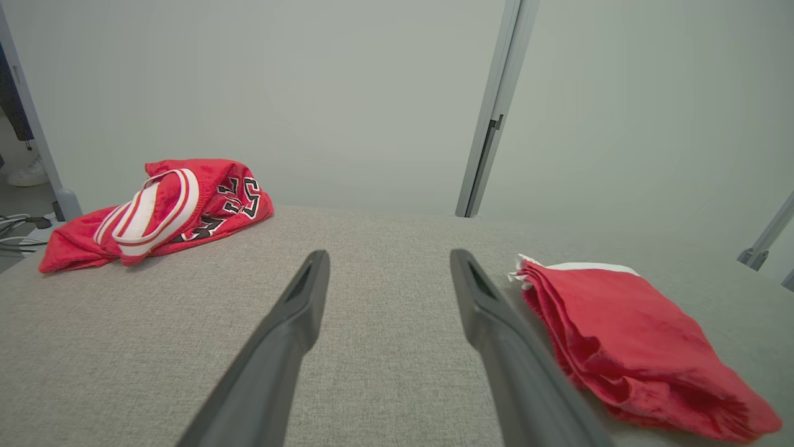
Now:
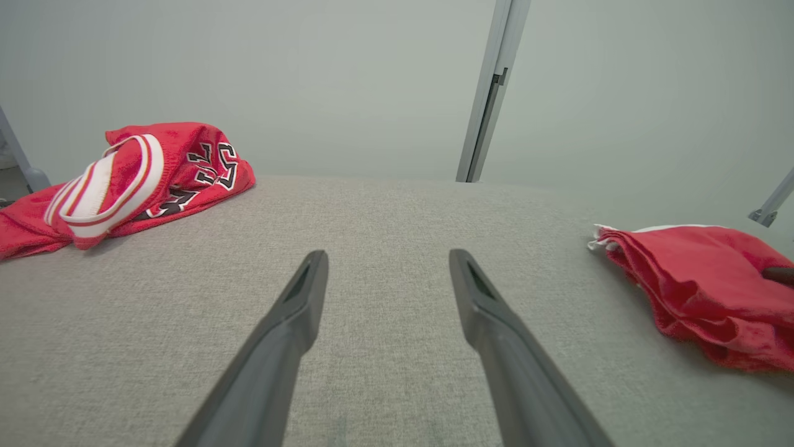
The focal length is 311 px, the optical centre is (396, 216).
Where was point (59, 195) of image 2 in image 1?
[108, 218]
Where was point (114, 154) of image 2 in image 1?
[157, 185]
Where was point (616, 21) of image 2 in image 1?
[603, 74]
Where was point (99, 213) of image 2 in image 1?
[144, 236]
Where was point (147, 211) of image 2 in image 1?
[182, 235]
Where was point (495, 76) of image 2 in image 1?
[491, 121]
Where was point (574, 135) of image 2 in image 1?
[567, 175]
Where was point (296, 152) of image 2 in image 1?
[307, 184]
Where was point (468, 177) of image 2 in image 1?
[465, 216]
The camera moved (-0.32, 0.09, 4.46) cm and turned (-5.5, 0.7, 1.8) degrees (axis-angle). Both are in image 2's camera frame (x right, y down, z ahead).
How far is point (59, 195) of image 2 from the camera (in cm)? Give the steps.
Match in image 1: (108, 218)
Lens distortion: too large to triangulate
Depth by eye ≈ 24.4 cm
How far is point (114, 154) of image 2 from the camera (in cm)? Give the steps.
Match in image 1: (157, 185)
Lens distortion: too large to triangulate
Depth by eye ≈ 27.1 cm
